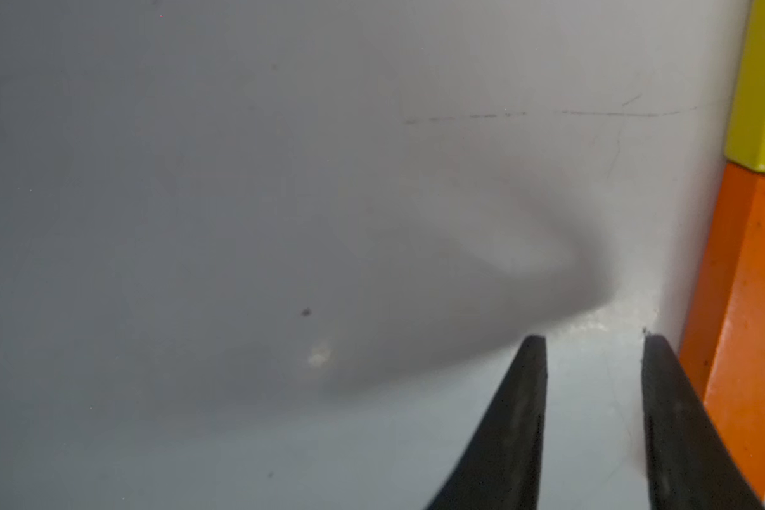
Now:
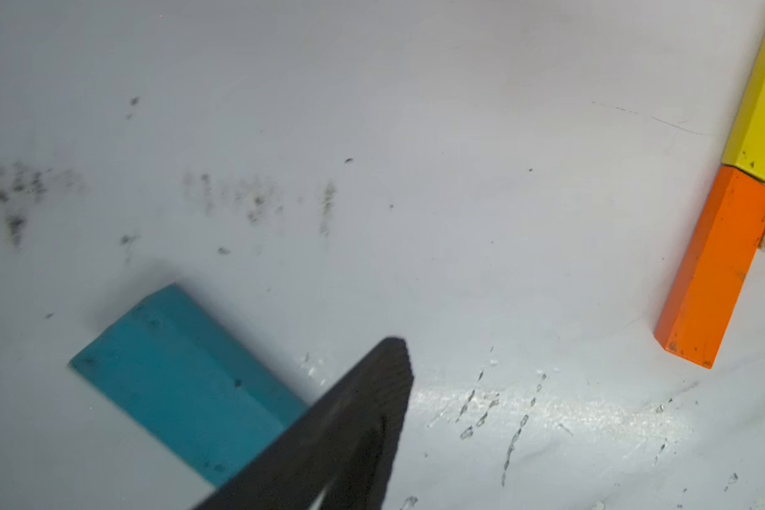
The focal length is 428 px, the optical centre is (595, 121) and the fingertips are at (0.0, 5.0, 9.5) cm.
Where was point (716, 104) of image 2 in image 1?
[697, 43]
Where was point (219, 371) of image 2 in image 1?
out of view
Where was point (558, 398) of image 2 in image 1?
out of view
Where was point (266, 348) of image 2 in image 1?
out of view
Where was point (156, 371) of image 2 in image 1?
out of view
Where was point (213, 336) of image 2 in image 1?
out of view
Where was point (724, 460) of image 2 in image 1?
out of view
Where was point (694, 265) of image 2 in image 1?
[704, 373]
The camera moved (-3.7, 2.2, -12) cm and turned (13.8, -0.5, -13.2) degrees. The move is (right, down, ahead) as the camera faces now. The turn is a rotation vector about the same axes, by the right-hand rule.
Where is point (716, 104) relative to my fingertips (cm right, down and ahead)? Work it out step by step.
In image 1: (697, 43)
Lens distortion: small
With the camera's turn undone = (697, 43) rotated by (-13.8, 0.5, 13.2) degrees = (703, 172)
Disparity in y = 172 − 104 = 68 px
Pixels from centre = 172 − 121 = 51 px
Depth = (focal length × move down − pixels from centre × move ahead) / disparity = (428 × 2.2 − 51 × (-12)) / 68 = (941.6 − (-612)) / 68 = 1553.6 / 68 = 22.8 cm
Right of the camera = (x − centre x) × depth / focal length = (716 − 595) × 22.8 / 428 = 6.4 cm
Down from the camera = (y − centre y) × depth / focal length = (104 − 121) × 22.8 / 428 = -0.9 cm
Offset = (right, down, depth) − fingertips = (6.4, -0.9, 22.8) − (0.0, 5.0, 9.5) = (6.4, -5.9, 13.3) cm
Between the fingers? no
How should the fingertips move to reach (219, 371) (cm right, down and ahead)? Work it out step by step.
In image 1: out of view, so can't triangulate
Depth ≈ 15.5 cm
Right of the camera ≈ -13.7 cm
Down from the camera ≈ 8.5 cm
Offset = (right, down, depth) − fingertips = (-13.7, 8.5, 15.5) − (0.0, 5.0, 9.5) = (-13.7, 3.5, 6.0) cm
Between the fingers? no
